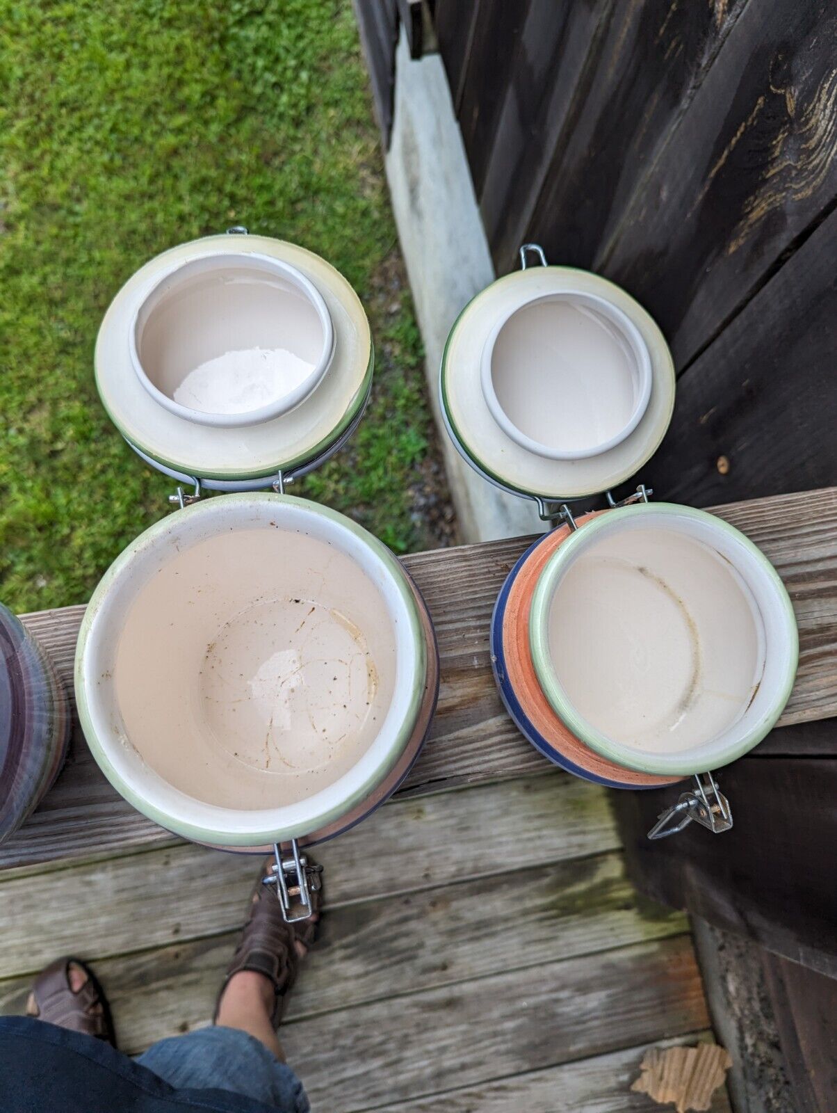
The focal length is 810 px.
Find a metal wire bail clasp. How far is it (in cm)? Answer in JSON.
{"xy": [696, 810], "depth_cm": 35.6}
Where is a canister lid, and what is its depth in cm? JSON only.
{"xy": [229, 437], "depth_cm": 36.8}
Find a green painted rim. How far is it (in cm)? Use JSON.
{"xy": [251, 835], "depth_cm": 28.2}
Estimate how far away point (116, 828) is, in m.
0.349
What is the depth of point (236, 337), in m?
0.432
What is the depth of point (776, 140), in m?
0.351
